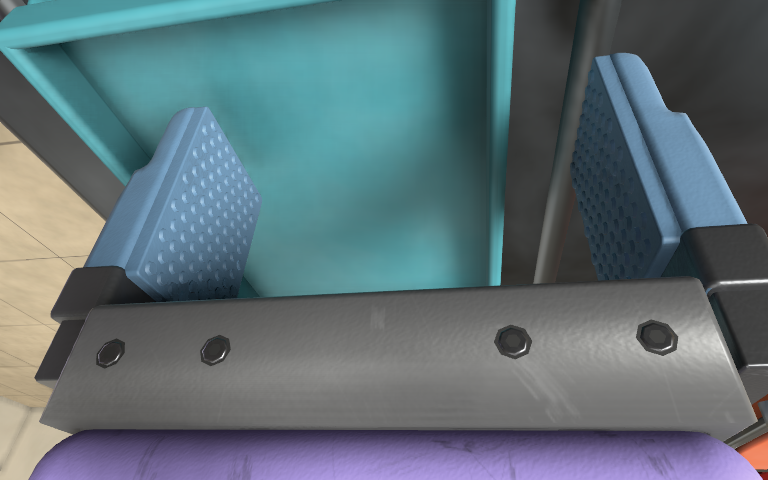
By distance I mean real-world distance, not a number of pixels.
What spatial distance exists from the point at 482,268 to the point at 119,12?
0.15m

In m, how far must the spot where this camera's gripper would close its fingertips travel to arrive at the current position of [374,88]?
0.02

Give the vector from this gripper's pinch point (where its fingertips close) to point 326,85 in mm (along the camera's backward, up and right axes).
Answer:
(-1, 16, -20)

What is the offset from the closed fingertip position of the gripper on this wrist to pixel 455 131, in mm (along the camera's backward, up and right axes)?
(-12, 5, 18)

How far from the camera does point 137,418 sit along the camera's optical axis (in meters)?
0.07

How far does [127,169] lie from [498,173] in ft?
0.37

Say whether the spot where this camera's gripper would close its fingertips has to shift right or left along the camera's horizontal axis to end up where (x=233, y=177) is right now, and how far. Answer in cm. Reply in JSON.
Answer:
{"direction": "left", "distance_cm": 4.7}

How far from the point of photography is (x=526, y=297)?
66 mm

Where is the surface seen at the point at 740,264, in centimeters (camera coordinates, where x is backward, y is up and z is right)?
(-6.8, -0.4, 5.2)

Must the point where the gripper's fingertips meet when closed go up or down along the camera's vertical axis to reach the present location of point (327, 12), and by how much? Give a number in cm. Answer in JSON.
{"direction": "up", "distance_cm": 2.8}

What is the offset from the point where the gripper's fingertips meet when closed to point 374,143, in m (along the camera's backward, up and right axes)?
(-0.018, 0.003, -0.007)

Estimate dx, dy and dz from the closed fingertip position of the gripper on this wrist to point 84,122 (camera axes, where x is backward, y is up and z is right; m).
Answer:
(0.000, 0.005, -0.087)

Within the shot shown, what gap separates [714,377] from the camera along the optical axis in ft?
0.18

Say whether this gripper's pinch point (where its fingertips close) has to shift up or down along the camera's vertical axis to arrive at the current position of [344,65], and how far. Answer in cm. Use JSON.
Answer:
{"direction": "up", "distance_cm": 1.9}

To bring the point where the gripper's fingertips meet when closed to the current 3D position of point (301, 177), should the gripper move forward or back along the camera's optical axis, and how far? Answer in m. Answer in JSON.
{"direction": "forward", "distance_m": 0.032}

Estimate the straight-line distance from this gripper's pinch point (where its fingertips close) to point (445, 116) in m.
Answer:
0.02

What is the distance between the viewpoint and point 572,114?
6.55 inches

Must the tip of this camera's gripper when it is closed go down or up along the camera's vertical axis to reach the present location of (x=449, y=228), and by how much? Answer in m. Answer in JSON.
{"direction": "down", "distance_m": 0.023}

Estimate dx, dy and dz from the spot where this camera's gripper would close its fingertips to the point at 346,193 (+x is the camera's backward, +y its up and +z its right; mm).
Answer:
(-38, -11, -17)

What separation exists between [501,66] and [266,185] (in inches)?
3.64
